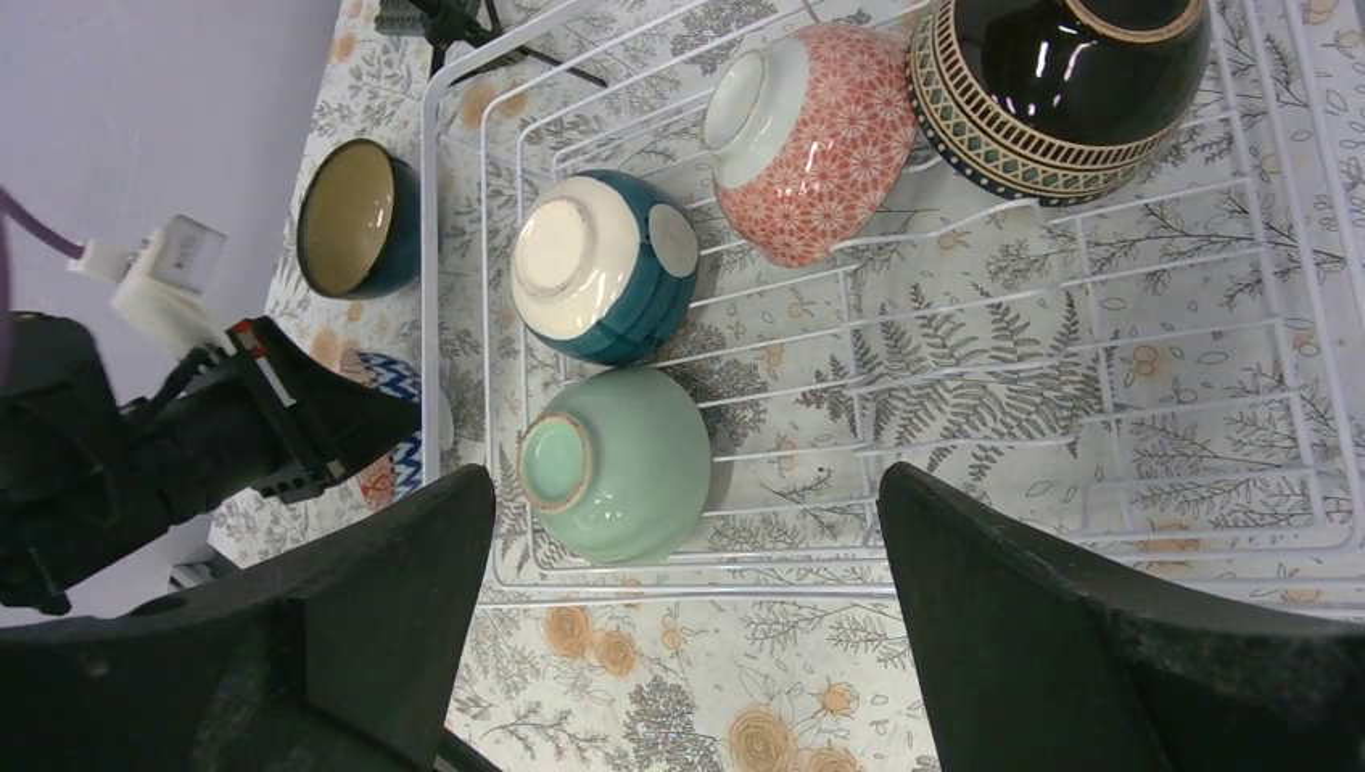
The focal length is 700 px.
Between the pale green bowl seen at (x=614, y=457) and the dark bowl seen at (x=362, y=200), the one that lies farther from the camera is the dark bowl.
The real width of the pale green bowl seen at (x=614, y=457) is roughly 4 inches.
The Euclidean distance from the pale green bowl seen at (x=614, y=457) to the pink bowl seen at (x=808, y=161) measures 7 inches.
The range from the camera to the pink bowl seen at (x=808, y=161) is 11 inches.
